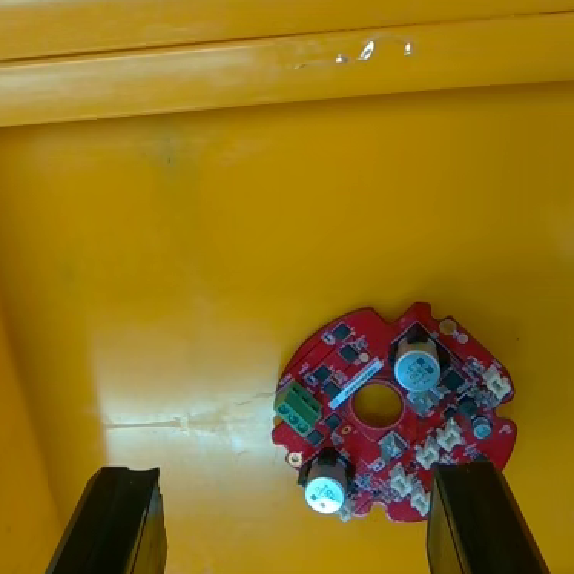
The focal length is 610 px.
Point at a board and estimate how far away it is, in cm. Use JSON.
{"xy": [393, 410], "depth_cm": 23.7}
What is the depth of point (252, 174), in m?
0.214
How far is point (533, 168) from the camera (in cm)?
20.8
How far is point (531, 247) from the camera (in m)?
0.218
